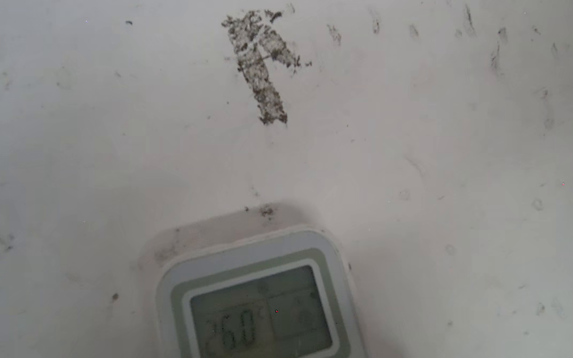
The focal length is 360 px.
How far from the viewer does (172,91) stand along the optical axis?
0.433 ft

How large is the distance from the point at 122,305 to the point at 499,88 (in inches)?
6.24

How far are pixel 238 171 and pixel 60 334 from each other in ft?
0.234

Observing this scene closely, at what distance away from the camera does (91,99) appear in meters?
0.127

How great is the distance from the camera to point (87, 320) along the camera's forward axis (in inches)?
4.00

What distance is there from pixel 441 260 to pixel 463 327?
0.071 ft

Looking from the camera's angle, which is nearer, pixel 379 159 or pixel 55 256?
pixel 55 256

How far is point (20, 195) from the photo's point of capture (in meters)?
0.112

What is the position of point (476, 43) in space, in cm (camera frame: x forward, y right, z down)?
(15.8, 7.8, -5.1)

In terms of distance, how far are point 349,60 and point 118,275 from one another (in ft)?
0.363

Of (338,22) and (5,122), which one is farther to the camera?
(338,22)

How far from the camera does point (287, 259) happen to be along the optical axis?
0.337 ft

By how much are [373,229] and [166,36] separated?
3.93 inches

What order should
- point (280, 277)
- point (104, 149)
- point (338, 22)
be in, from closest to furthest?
1. point (280, 277)
2. point (104, 149)
3. point (338, 22)

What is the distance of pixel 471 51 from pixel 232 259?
5.00 inches

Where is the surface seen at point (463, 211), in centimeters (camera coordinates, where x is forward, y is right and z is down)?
(13.0, 6.3, 1.1)

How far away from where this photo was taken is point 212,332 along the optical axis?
9.3 cm

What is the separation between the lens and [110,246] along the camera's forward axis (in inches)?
4.33

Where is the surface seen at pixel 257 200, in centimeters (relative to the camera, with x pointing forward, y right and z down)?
(12.2, -1.0, 0.7)

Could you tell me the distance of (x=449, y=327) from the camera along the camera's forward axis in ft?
0.375

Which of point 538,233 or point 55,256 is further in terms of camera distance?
point 538,233

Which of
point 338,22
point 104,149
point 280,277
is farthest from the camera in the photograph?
point 338,22

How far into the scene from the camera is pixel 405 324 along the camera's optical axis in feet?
0.371
